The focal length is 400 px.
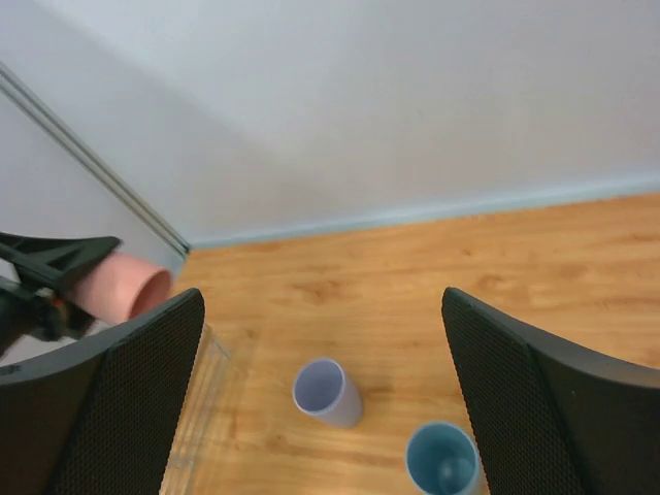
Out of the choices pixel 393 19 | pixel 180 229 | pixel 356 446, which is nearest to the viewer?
pixel 393 19

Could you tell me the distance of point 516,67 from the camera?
1.809ft

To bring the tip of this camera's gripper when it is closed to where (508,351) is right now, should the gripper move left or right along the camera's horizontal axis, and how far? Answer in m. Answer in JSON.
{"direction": "right", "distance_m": 0.046}

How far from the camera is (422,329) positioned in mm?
644

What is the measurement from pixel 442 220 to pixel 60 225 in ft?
2.573

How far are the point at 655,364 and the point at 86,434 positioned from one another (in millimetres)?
618

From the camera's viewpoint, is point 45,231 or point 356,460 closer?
point 356,460

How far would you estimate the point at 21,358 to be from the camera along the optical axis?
72.9 centimetres

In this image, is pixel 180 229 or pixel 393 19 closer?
pixel 393 19

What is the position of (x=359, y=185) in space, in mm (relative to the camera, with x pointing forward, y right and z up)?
(792, 67, 120)

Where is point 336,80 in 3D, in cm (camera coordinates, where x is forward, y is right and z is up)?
(62.5, 1.7, 25.9)

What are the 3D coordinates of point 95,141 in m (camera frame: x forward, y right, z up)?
(0.854, -0.497, 0.224)

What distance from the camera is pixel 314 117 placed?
68.7 centimetres

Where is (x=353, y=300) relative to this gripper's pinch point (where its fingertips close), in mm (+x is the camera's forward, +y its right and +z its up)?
(589, 52, -81)

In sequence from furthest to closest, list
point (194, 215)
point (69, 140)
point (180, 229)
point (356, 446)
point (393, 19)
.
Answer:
point (180, 229), point (194, 215), point (69, 140), point (356, 446), point (393, 19)

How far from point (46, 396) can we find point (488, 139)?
69.0cm

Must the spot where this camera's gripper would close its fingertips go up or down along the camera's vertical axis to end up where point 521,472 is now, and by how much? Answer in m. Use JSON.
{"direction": "down", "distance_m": 0.032}

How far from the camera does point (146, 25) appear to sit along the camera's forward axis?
2.023 ft

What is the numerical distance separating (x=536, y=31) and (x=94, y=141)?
84.8 cm

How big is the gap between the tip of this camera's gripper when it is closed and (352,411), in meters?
0.467

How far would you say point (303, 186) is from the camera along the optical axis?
82.6 cm

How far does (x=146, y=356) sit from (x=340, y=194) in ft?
2.412

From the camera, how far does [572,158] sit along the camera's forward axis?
641 millimetres

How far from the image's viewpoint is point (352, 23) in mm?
551

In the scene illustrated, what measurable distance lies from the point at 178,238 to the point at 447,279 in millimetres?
729

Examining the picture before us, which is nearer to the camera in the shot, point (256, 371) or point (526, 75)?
point (526, 75)

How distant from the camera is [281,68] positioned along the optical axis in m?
0.627
